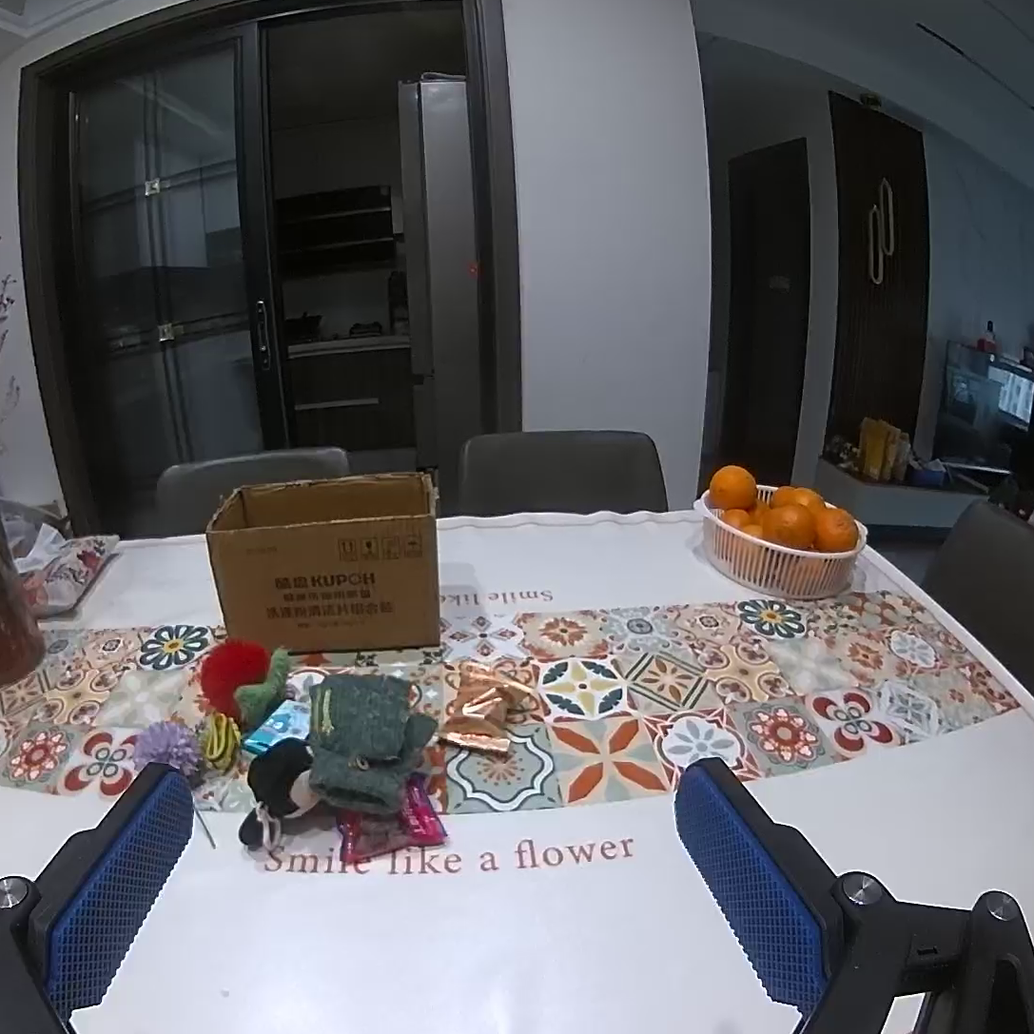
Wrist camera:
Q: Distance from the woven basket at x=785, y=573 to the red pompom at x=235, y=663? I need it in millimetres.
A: Approx. 650 millimetres.
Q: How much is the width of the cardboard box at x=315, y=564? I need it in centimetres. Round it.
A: Approx. 23 centimetres.
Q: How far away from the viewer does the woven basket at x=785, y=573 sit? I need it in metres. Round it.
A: Approx. 0.65 metres.
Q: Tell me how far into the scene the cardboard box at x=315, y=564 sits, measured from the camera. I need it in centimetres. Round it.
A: Approx. 57 centimetres.
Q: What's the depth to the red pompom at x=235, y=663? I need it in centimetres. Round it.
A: Approx. 51 centimetres.
